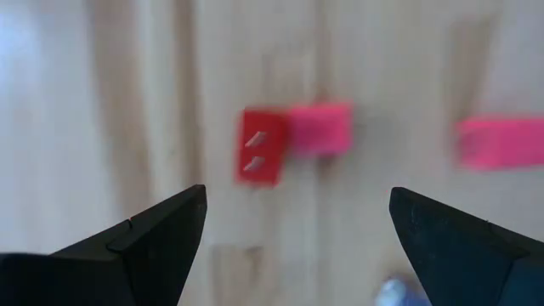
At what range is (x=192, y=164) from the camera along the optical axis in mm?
221

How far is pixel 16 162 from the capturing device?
0.230 meters

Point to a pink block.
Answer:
[319,128]

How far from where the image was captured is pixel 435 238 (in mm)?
81

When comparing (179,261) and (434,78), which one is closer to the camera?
(179,261)

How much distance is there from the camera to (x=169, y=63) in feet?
0.693

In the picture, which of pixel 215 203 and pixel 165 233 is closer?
pixel 165 233

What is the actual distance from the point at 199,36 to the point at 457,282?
0.693 ft

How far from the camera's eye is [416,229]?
8.9 cm

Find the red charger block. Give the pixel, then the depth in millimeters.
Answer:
[261,159], 160 millimeters

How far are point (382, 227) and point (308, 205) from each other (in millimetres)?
62

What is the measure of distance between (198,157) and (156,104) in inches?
2.09

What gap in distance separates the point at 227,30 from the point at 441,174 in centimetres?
19.7

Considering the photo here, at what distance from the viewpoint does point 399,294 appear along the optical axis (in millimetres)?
205

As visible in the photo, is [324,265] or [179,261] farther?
[324,265]

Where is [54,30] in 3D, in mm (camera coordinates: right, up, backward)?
(-171, 98, -213)

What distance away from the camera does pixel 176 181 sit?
224 millimetres

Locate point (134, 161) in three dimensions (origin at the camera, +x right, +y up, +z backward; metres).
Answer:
(-0.113, -0.006, -0.224)

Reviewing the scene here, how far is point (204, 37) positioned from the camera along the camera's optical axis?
20.7 cm
